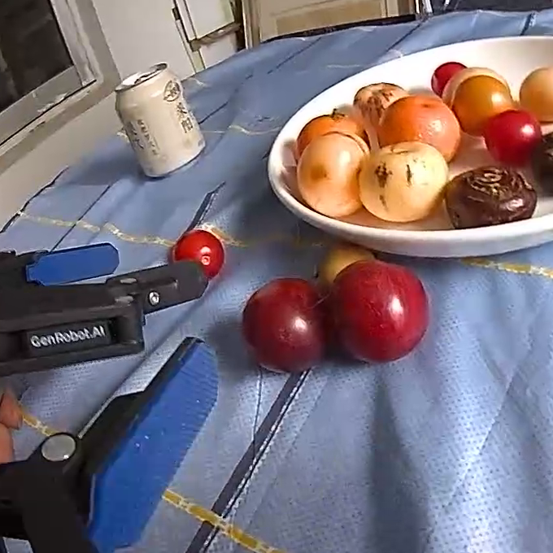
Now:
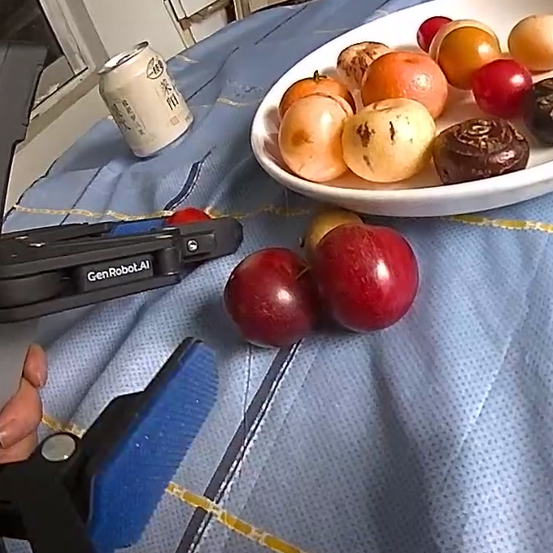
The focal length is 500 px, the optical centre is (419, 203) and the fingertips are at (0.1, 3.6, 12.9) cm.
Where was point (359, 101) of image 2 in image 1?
[374, 140]
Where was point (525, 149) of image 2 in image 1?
[533, 198]
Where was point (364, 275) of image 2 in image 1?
[380, 309]
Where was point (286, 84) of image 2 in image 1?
[304, 119]
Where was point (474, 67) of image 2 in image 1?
[487, 115]
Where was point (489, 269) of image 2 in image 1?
[494, 309]
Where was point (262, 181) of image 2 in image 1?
[277, 212]
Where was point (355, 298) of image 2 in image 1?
[369, 329]
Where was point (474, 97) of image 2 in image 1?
[485, 144]
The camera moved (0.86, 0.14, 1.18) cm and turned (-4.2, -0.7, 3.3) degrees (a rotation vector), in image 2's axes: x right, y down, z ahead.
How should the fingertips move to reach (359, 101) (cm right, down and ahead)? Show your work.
Match in image 1: (374, 140)
Lens distortion: too large to triangulate
Estimated depth ≈ 32.0 cm
Right of the camera ≈ -3.9 cm
Down from the camera ≈ -6.7 cm
From the fingertips = (right, down, depth) - fingertips = (-3.9, -6.7, 32.0) - (0.1, 3.6, 12.9) = (-4.0, -10.3, 19.1) cm
Between the fingers? no
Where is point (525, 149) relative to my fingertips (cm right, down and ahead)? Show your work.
Match in image 1: (533, 198)
Lens distortion: small
With the camera's turn undone = (533, 198) rotated by (4.2, 0.7, -3.3) degrees = (538, 154)
Parallax in x = 538 - 525 = 13 px
Pixels from centre = 538 - 419 = 119 px
Depth = (focal length · move right - pixels from centre · move ahead) / parallax = (500 · 0.86 - 119 · 1.18) / 13 = (430 - 140.42) / 13 = 289.58 / 13 = 22.3 cm
Right of the camera = (x - centre x) · depth / focal length = (525 - 419) · 22.3 / 500 = 4.7 cm
Down from the camera = (y - centre y) · depth / focal length = (149 - 203) · 22.3 / 500 = -2.4 cm
From the fingertips = (right, down, depth) - fingertips = (4.7, -2.4, 22.3) - (0.1, 3.6, 12.9) = (4.6, -6.0, 9.4) cm
Between the fingers? no
